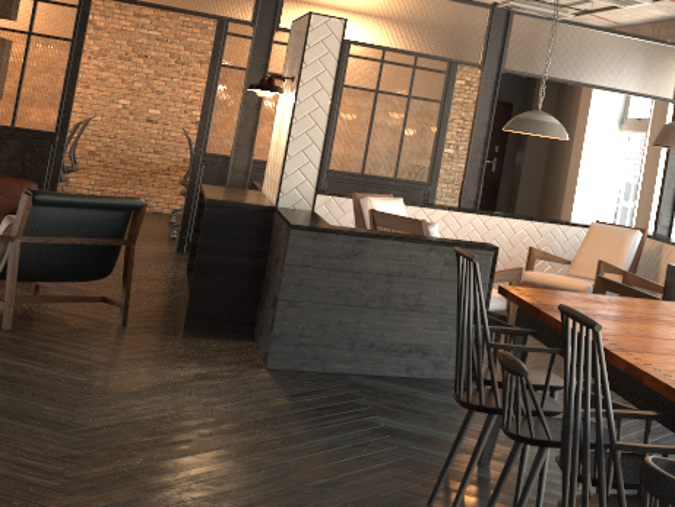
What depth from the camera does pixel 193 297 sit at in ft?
28.6

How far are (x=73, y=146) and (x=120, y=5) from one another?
1.95m

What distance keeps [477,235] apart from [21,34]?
4305mm

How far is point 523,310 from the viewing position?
5.72 metres

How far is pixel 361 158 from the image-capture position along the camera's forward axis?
12824 mm

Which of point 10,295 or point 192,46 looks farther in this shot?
point 192,46

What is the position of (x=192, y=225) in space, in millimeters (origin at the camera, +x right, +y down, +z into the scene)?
(-1232, -277, 12726)

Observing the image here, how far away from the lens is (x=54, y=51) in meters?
12.4

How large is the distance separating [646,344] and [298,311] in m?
3.24

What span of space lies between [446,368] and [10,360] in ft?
7.16

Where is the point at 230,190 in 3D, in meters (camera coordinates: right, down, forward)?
(-0.70, -0.46, 9.63)

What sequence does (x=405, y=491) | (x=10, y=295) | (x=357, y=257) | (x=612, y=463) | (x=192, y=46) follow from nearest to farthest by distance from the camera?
1. (x=612, y=463)
2. (x=405, y=491)
3. (x=357, y=257)
4. (x=10, y=295)
5. (x=192, y=46)

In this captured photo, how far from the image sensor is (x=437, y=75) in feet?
42.0

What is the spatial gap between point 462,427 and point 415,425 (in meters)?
1.38

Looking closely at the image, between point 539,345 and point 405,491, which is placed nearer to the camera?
point 405,491

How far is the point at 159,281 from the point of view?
1069cm

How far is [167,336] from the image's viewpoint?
837 cm

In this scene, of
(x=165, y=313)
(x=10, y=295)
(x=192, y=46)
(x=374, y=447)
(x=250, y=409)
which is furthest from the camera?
(x=192, y=46)

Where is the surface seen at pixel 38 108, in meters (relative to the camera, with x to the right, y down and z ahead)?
(-2.43, -1.31, 12.47)

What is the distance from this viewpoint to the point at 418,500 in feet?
17.2

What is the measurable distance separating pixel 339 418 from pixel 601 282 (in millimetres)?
2731

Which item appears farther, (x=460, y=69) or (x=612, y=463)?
(x=460, y=69)

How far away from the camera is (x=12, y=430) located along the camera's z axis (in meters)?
5.94
